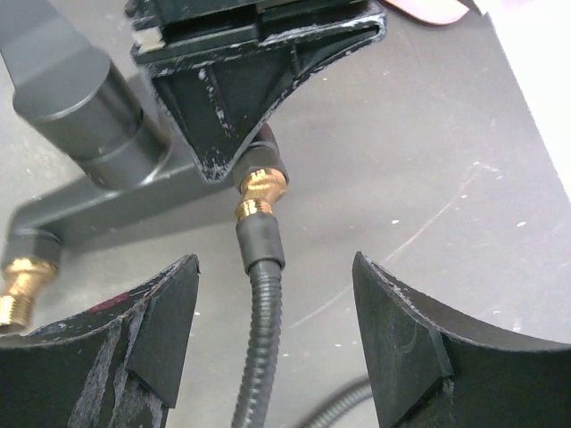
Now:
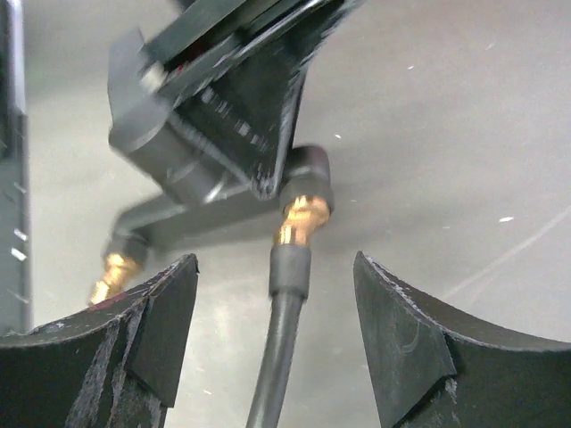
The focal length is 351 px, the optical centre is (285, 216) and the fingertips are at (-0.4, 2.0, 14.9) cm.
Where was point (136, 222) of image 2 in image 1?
[45, 217]
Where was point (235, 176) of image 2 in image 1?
[177, 157]
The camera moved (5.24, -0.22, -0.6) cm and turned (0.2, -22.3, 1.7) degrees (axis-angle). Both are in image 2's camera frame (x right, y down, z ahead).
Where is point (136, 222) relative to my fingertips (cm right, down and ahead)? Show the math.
In image 1: (45, 217)
Lens distortion: small
With the camera's turn undone = (45, 217) rotated by (-0.2, 22.3, -1.7) degrees = (210, 222)
Shift in x = 210 - 136 = 74 px
Pixels from centre = 210 - 285 = -75 px
Depth = (focal length * move right - pixels from centre * move ahead) / shift = (351 * 5.24 - (-75) * (-0.6)) / 74 = (1839.24 - 45) / 74 = 1794.24 / 74 = 24.2 cm
Right of the camera = (x - centre x) * depth / focal length = (136 - 285) * 24.2 / 351 = -10.3 cm
Down from the camera = (y - centre y) * depth / focal length = (222 - 216) * 24.2 / 351 = 0.4 cm
Offset = (right, down, depth) - fingertips = (-10.3, 0.4, 24.2) - (-0.4, 2.0, 14.9) = (-9.9, -1.6, 9.3) cm
Is that point where the fingertips would close? no
